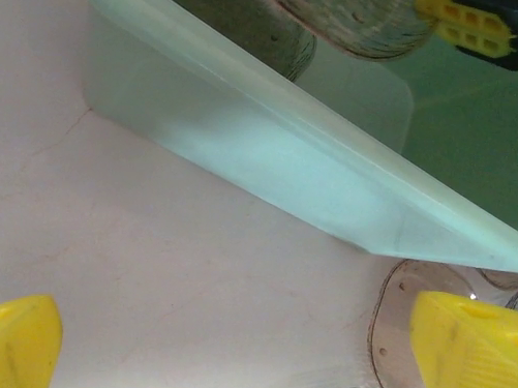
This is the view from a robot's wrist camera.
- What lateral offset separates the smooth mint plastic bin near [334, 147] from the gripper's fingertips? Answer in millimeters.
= right by 40
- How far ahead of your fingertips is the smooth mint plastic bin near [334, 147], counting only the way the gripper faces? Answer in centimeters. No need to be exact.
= 8
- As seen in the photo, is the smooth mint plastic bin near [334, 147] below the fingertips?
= no
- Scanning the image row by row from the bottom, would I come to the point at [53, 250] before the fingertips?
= no
